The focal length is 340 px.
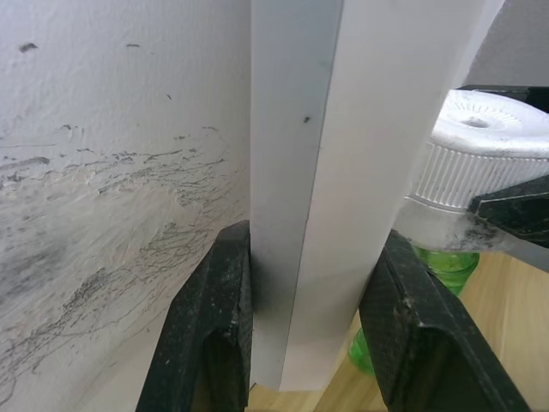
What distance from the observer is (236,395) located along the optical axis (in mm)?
65

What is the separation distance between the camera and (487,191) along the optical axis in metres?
0.10

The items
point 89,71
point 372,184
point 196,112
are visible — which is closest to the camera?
point 372,184

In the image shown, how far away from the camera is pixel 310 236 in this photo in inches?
2.58

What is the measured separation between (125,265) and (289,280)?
77 millimetres

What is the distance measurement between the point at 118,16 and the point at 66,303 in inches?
3.47

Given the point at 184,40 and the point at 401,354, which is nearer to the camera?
the point at 401,354

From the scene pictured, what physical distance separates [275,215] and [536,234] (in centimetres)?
8.3

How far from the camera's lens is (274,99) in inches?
2.15

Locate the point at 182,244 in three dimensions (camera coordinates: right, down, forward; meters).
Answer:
(-0.040, 0.019, 0.147)

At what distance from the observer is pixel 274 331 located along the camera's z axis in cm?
8.7

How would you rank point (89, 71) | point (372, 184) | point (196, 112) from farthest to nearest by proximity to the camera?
point (196, 112) > point (89, 71) > point (372, 184)

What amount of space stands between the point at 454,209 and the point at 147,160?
9.7cm

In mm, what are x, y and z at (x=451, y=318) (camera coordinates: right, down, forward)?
(32, 21, 61)

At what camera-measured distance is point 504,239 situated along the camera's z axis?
10.8cm

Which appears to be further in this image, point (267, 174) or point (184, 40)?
point (184, 40)

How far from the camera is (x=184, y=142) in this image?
0.395 ft

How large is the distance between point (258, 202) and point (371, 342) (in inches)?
1.58

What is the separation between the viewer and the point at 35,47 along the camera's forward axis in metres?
0.07

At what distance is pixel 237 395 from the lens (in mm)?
65

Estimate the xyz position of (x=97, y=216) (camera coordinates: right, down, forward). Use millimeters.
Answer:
(-55, 5, 104)

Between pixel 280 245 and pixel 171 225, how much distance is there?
0.259 feet

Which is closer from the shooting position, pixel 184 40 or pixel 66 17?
pixel 66 17
